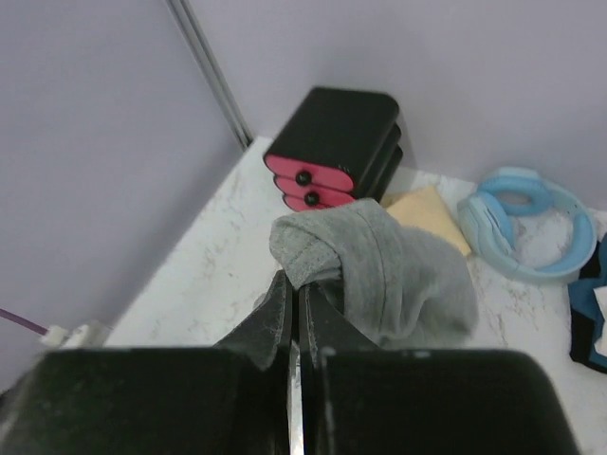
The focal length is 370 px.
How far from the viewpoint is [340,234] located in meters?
0.131

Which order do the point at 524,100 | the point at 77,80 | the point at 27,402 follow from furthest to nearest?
the point at 77,80, the point at 524,100, the point at 27,402

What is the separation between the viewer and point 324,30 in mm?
635

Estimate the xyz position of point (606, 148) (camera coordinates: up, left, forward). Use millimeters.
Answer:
(122, -463, 557)

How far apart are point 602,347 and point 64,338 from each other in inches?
26.71

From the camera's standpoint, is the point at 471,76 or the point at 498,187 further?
the point at 498,187

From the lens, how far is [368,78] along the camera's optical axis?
671mm

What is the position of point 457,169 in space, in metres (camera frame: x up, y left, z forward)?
(0.118, -0.312, 0.738)

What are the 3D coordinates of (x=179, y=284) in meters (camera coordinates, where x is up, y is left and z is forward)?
(-0.120, 0.259, 0.786)

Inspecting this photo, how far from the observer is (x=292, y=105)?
0.831m

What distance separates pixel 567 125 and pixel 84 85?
2.578ft

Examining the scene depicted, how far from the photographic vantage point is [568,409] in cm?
50.8

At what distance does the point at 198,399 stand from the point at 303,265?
97 millimetres

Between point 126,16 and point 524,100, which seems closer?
point 524,100

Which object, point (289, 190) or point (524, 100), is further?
point (289, 190)

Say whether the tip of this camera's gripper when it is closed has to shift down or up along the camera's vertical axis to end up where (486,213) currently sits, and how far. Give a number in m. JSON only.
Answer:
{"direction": "up", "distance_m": 0.044}

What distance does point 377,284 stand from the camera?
134mm

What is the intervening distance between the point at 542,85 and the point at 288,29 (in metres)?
0.424

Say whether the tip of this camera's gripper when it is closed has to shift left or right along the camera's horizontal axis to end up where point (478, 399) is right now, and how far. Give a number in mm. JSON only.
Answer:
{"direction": "right", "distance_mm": 17}

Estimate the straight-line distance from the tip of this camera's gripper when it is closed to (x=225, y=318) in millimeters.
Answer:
604

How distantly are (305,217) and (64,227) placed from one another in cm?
69.3

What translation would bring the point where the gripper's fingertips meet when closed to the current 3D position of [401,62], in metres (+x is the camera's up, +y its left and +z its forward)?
(0.297, -0.168, 0.463)

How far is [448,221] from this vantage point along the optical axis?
0.673 m

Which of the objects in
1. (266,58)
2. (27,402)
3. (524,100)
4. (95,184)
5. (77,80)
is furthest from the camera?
(266,58)

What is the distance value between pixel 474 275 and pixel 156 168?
2.213ft

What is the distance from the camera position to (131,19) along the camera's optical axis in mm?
663

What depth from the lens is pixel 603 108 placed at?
1.686 feet
